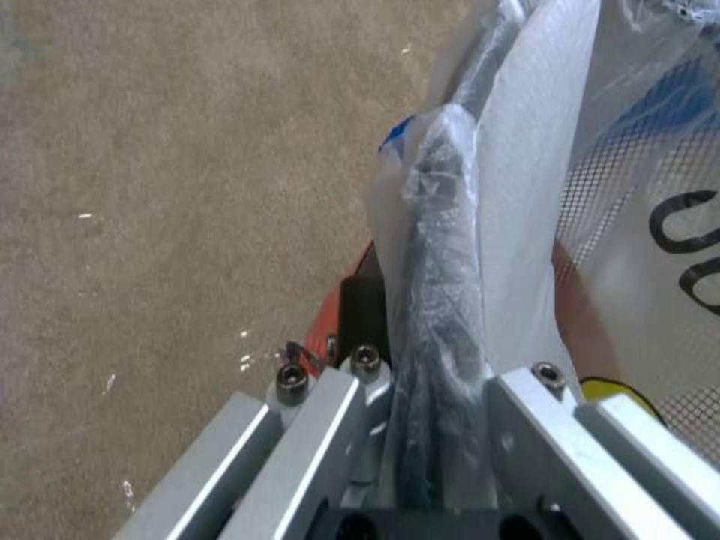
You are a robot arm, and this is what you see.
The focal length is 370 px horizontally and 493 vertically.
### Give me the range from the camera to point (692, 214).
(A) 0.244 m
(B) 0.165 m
(B)

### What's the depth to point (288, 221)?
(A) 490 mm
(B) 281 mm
(A)

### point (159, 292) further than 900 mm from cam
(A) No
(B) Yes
(A)

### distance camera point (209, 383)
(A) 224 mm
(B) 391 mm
(B)

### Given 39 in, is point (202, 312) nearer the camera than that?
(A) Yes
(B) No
(A)

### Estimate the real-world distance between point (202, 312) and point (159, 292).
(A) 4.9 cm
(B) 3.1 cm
(A)

